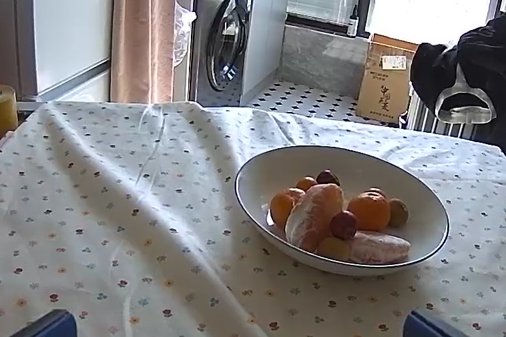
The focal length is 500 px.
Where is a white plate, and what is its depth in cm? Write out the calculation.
Pixel: (275, 170)
Edges: (235, 179), (443, 243)
Size in the image = √((443 - 235)² + (243 - 179)²) = 218 px
Actual size ≈ 20.2 cm
Depth = focal length × actual size / size in the image = 500 × 20.2 / 218 = 46.3 cm
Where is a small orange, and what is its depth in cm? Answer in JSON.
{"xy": [372, 209], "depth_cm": 45.3}
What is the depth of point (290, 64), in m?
3.028
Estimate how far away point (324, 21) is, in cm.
292.7
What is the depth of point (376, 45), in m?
2.491
